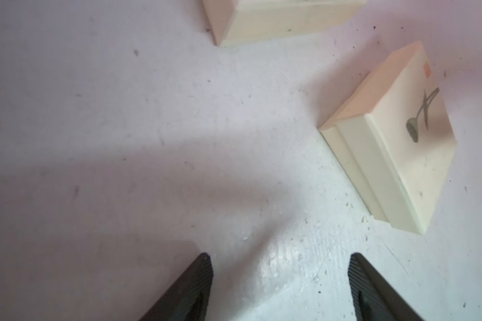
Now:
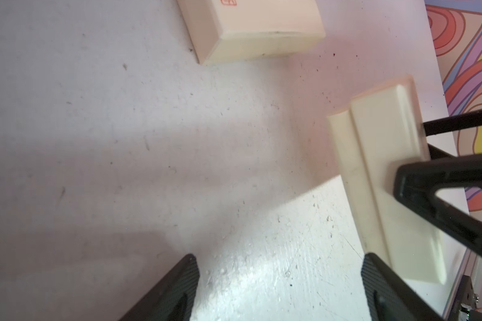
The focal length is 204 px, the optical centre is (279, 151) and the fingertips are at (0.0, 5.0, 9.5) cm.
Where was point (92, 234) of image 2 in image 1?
[108, 235]
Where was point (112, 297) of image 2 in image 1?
[130, 300]
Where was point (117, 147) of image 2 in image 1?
[131, 141]
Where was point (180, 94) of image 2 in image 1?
[196, 82]
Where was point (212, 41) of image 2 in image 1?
[228, 15]
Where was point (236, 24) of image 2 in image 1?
out of view
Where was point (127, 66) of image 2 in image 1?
[139, 52]
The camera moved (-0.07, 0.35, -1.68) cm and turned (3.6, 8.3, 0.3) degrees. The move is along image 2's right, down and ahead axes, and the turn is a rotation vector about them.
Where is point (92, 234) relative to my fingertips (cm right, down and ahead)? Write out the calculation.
In image 1: (108, 235)
Lens distortion: small
Without the rotation = (108, 235) rotated by (-3.6, -8.3, -0.3) degrees = (44, 266)
Disparity in x = 44 - 92 = -48 px
Pixels from centre = 44 - 279 = -235 px
Depth = (focal length * move right - pixels from centre * move ahead) / disparity = (204 * (-0.07) - (-235) * (-1.68)) / (-48) = (-14.28 - 394.8) / (-48) = -409.08 / (-48) = 8.5 cm
Right of the camera ~ -7.8 cm
Down from the camera ~ 3.3 cm
Offset = (right, down, depth) - fingertips = (-7.8, 3.3, 8.5) - (0.0, 5.0, 9.5) = (-7.8, -1.7, -1.0) cm
Would the fingertips close on that exact spot? no
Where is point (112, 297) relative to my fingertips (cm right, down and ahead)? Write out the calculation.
In image 1: (130, 300)
Lens distortion: small
Without the rotation = (130, 300) rotated by (-3.6, -8.3, -0.3) degrees = (69, 344)
Disparity in y = 344 - 297 = 47 px
Pixels from centre = 344 - 151 = 193 px
Depth = (focal length * move down - pixels from centre * move ahead) / disparity = (204 * 0.35 - 193 * (-1.68)) / 47 = (71.4 - (-324.24)) / 47 = 395.64 / 47 = 8.4 cm
Right of the camera ~ -6.9 cm
Down from the camera ~ 5.7 cm
Offset = (right, down, depth) - fingertips = (-6.9, 5.7, 8.4) - (0.0, 5.0, 9.5) = (-6.9, 0.7, -1.1) cm
Would the fingertips close on that exact spot? no
